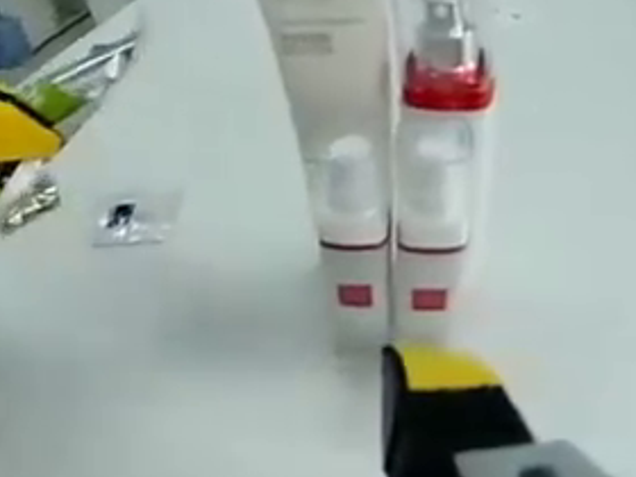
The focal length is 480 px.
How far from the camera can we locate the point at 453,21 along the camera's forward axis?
15.6cm

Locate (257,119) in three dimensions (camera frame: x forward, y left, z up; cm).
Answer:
(41.6, 5.3, 10.6)

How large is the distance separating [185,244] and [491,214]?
20.4 centimetres

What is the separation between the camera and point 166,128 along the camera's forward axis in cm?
43.1

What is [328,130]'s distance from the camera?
0.689 feet

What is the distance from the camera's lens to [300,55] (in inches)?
7.40

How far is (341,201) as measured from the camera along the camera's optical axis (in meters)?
0.173

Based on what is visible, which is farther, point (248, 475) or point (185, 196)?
point (185, 196)

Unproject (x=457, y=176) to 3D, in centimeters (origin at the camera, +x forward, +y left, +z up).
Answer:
(15.9, -4.9, 1.9)

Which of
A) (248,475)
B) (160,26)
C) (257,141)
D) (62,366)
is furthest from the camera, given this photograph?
(160,26)

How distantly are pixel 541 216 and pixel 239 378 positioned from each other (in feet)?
0.677

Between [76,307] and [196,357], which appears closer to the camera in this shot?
[196,357]

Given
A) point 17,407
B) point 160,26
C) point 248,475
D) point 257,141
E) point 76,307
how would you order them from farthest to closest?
point 160,26 > point 257,141 > point 76,307 > point 17,407 > point 248,475

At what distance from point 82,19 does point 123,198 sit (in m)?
3.642

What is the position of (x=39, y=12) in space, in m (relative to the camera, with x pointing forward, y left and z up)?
(2.855, 2.056, 1.692)

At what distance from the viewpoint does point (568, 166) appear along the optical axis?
312mm

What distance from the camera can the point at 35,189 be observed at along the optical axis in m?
0.383

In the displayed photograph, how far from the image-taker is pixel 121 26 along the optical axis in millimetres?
720

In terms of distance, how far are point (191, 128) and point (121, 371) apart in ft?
0.834

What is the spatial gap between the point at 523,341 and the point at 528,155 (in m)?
0.154

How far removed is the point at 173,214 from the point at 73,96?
145mm

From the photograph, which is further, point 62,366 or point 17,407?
point 62,366

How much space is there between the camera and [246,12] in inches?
25.32
